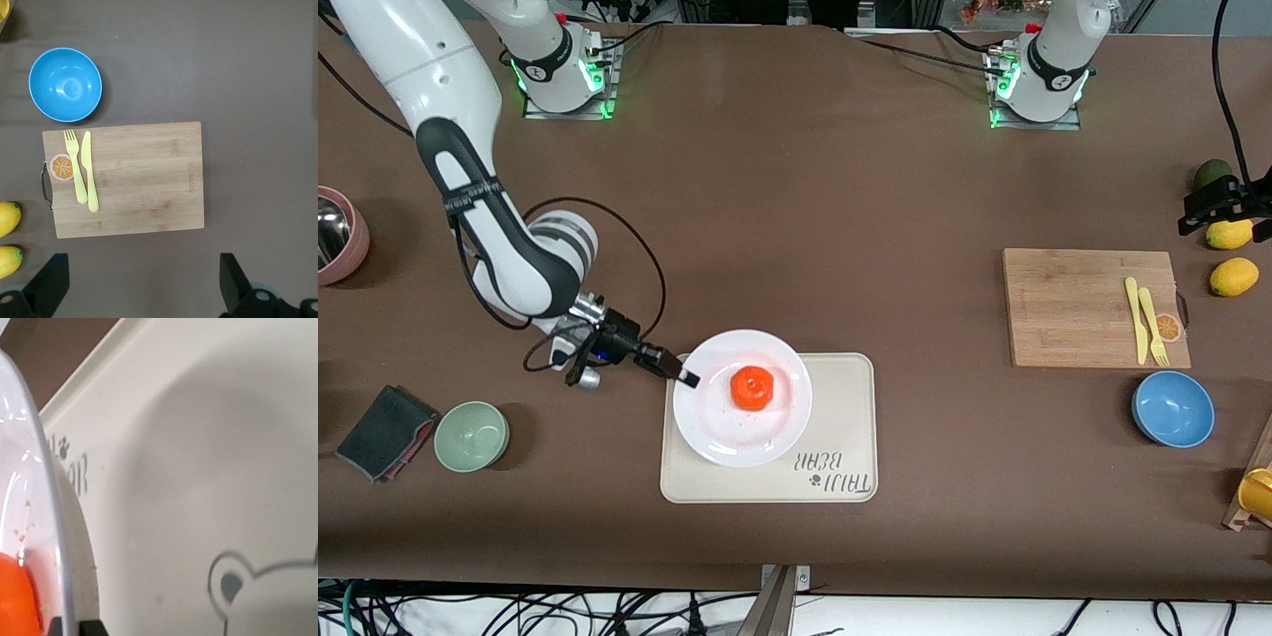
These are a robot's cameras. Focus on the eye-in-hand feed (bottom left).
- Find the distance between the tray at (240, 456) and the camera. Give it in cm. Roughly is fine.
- 24 centimetres
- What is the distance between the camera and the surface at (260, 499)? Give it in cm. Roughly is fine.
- 23 centimetres
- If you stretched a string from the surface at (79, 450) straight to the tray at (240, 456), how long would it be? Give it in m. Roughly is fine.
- 0.17 metres
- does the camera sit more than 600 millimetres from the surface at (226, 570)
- No
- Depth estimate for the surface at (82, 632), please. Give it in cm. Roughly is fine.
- 14 centimetres
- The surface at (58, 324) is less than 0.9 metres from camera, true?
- Yes
